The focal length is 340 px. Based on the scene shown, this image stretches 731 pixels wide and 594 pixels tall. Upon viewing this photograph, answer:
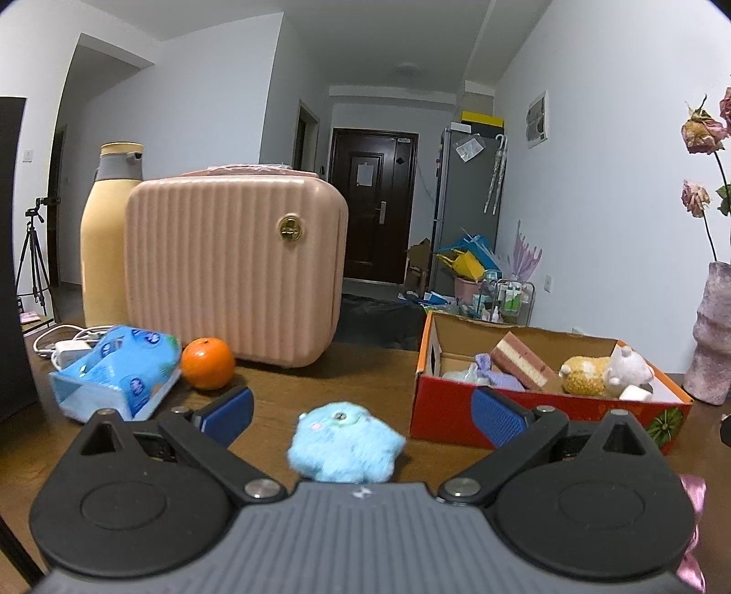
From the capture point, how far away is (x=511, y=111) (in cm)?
237.2

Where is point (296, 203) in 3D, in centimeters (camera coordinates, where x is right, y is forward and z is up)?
(-7.3, 35.5, 11.1)

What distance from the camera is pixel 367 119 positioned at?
13.932 feet

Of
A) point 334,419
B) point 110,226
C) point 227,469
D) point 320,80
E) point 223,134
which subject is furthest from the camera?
point 320,80

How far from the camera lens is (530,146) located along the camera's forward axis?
198.1 cm

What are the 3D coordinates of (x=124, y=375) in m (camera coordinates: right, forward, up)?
(-0.213, 0.246, -0.063)

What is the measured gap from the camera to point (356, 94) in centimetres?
393.4

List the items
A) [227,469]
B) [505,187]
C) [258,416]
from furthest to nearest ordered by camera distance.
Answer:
[505,187]
[258,416]
[227,469]

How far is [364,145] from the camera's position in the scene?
4375 millimetres

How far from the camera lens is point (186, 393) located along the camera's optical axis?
13.16 inches

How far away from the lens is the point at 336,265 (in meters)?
0.428

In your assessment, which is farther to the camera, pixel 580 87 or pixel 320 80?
pixel 320 80

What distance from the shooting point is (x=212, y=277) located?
1.257ft

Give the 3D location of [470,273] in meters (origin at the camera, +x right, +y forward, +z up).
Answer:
(0.790, 2.449, 0.233)

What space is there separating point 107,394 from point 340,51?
12.616 ft

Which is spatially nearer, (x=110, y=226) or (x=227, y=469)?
(x=227, y=469)

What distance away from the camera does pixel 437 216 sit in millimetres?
2840

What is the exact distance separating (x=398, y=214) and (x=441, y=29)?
2.639m

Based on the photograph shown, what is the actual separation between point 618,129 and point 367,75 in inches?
137.80

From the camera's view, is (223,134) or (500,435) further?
(223,134)

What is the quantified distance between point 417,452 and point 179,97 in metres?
3.286

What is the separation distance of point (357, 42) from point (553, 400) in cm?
361.9

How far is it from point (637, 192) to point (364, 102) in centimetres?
417.3
